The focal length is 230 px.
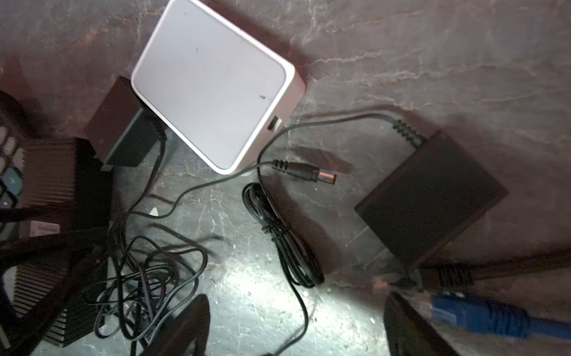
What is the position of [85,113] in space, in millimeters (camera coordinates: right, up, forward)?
(-178, 55, 211)

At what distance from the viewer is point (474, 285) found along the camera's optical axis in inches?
4.15

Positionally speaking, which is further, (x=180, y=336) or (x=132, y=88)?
(x=132, y=88)

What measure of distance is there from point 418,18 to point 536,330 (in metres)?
0.146

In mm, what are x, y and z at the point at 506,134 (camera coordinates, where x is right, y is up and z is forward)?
(105, 19, 103)

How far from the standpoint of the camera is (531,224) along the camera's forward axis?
99mm

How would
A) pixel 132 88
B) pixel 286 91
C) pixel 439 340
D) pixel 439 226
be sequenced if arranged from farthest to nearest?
pixel 132 88, pixel 286 91, pixel 439 226, pixel 439 340

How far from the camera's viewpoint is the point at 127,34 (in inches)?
7.72

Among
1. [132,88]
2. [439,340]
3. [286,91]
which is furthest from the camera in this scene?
[132,88]

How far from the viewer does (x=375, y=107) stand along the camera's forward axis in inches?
4.89

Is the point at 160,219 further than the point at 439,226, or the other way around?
the point at 160,219

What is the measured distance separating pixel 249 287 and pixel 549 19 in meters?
0.203

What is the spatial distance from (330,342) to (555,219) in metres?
0.122

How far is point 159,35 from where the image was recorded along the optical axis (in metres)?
0.152

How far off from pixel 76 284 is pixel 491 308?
0.232 metres

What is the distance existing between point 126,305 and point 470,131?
243mm

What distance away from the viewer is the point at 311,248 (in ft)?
0.430

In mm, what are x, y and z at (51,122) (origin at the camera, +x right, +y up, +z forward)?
(-225, 50, 228)

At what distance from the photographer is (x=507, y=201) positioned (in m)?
0.102

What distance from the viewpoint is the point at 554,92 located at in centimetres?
9.8

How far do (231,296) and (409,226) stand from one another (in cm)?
11.7

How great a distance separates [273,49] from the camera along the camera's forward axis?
0.147m
